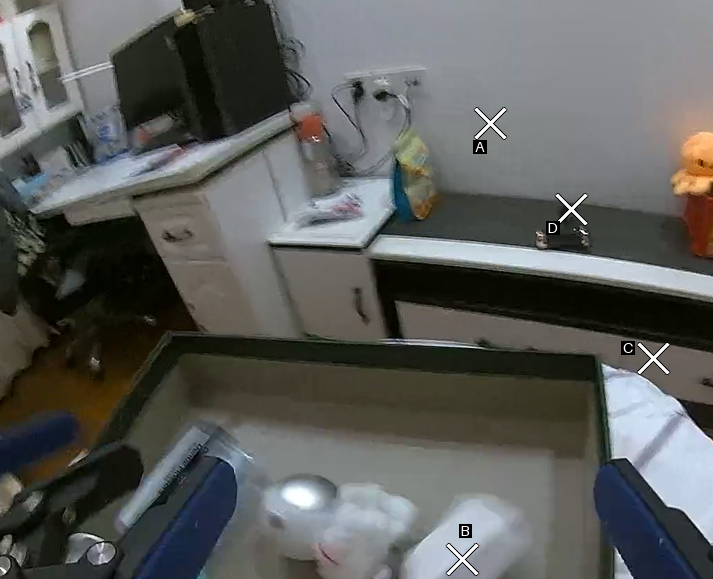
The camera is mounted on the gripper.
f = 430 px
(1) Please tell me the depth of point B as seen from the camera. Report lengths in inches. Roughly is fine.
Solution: 5 in.
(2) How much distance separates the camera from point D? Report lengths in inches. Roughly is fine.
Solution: 39 in.
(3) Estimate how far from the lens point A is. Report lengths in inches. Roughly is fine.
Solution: 42 in.
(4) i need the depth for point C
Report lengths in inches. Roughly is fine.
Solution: 31 in.
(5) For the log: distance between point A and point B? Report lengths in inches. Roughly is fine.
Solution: 45 in.
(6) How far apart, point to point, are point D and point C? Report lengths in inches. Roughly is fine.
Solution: 17 in.
